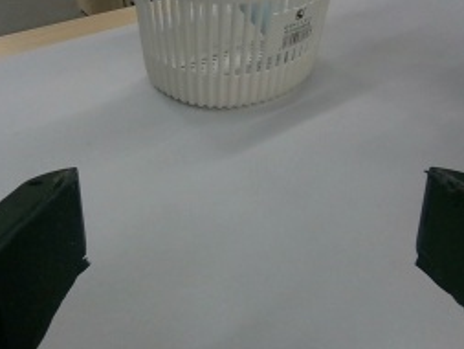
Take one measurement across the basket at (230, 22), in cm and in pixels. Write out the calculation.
Real span ≈ 13.3 cm
Opposite edges: (141, 30), (323, 15)
Span in the image = √((323 − 141)² + (30 − 15)²) = 183 px
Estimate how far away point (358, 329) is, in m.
0.18
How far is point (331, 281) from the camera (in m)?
0.20
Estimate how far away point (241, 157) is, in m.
0.27
